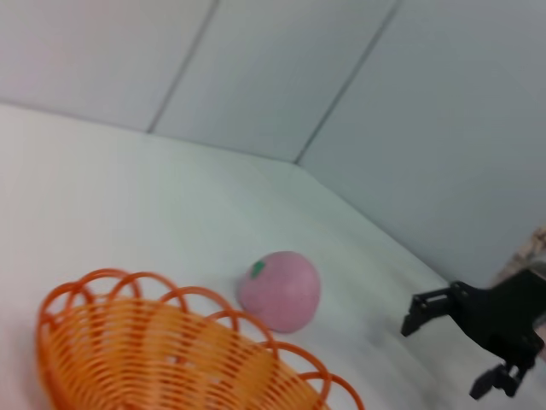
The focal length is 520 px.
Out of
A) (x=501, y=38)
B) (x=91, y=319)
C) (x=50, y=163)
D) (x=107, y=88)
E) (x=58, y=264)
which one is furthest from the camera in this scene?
(x=501, y=38)

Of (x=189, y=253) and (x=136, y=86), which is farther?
(x=136, y=86)

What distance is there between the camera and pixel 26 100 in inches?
18.77

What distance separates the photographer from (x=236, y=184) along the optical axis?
63.3cm

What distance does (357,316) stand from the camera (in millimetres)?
497

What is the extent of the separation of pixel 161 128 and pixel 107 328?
1.312ft

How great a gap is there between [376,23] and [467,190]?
0.295 metres

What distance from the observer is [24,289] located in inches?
10.70

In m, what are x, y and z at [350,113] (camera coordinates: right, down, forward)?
(0.140, -0.160, 0.880)

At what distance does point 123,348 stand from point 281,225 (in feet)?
1.171

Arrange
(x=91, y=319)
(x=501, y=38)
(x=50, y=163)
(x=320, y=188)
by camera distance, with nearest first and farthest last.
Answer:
(x=91, y=319), (x=50, y=163), (x=501, y=38), (x=320, y=188)

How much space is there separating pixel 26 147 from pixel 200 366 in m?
0.243

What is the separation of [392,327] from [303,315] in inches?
7.33

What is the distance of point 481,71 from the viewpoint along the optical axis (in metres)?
0.785

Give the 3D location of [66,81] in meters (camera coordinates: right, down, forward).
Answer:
(-0.188, -0.118, 0.491)

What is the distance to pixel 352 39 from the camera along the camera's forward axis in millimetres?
798

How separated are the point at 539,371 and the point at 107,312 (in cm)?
65.5

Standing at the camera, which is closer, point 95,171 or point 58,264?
point 58,264

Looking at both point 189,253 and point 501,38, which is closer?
point 189,253

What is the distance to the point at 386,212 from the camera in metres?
0.867

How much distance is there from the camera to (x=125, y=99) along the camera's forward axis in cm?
55.3

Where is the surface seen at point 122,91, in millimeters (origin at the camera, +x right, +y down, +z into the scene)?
(-150, -120, 543)

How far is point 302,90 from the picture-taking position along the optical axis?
0.785 meters
